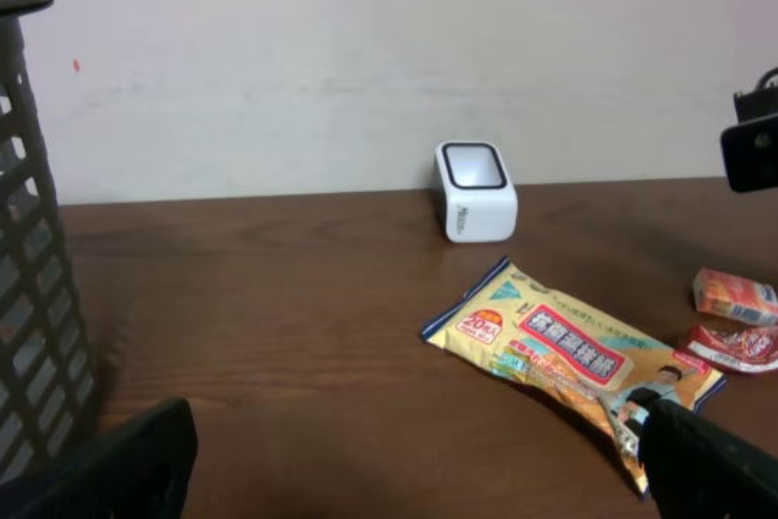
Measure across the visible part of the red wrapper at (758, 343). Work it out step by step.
Actual size ≈ 4.1 cm
Edge pixels: (758, 327), (758, 371)
Size in the image = 371 - 327 = 44 px
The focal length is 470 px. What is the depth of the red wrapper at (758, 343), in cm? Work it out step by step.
Depth = focal length * actual size / size in the image = 470 * 4.1 / 44 = 43.8 cm
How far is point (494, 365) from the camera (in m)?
0.385
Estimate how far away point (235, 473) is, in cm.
31.2
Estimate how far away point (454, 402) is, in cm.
37.4
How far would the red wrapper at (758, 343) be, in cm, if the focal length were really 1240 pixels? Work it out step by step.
Depth = focal length * actual size / size in the image = 1240 * 4.1 / 44 = 115.5 cm
